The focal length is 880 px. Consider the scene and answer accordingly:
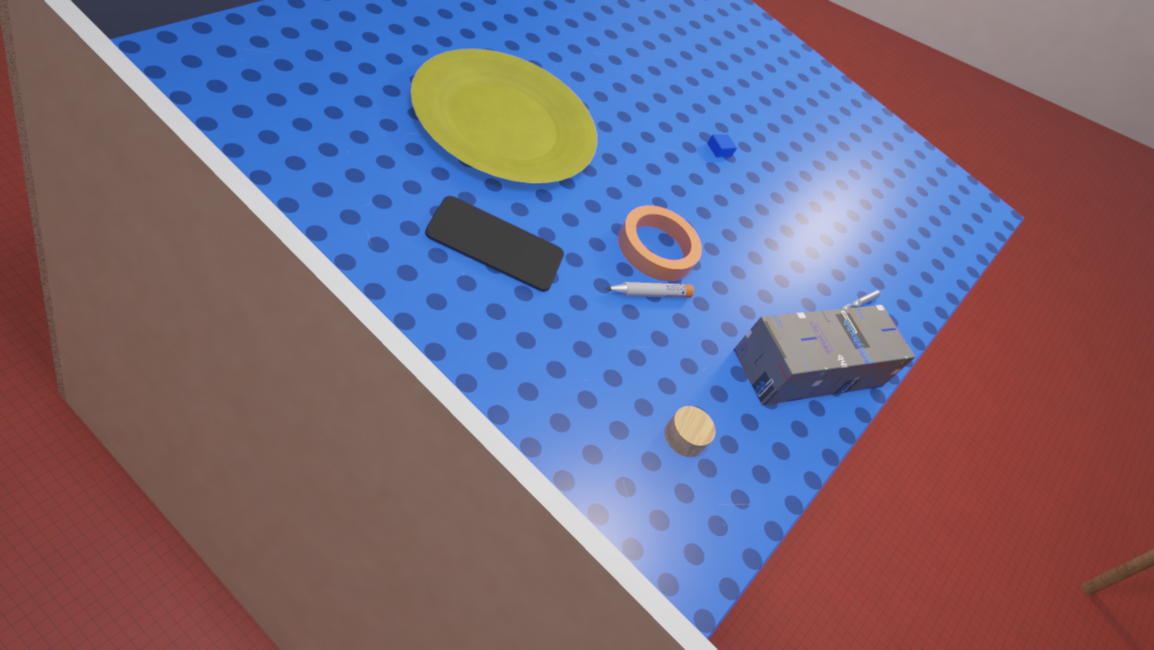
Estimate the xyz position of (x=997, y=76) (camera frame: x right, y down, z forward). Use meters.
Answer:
(1.660, -0.980, 3.485)

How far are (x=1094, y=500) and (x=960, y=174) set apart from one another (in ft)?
3.77

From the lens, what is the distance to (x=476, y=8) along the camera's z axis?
50.78 inches

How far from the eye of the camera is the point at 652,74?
1.35m

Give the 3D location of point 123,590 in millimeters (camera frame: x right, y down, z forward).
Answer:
(-666, 389, 1296)

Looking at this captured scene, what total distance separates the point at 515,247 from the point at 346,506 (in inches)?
13.38

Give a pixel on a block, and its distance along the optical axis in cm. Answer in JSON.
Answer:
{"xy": [721, 145], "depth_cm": 126.9}

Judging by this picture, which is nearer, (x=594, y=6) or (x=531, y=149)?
(x=531, y=149)

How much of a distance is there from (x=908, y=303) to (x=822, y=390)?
0.917 feet

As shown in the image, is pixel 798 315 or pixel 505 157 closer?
pixel 798 315

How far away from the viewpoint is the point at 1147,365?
8.623 ft

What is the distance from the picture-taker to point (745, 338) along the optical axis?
3.387 ft

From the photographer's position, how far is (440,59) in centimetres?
116.2

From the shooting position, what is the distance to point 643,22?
1433 millimetres

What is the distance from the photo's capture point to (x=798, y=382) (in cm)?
99.4

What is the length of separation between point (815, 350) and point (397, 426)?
48.8cm

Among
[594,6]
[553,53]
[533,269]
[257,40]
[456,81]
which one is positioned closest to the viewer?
[533,269]

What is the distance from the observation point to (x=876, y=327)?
3.502ft
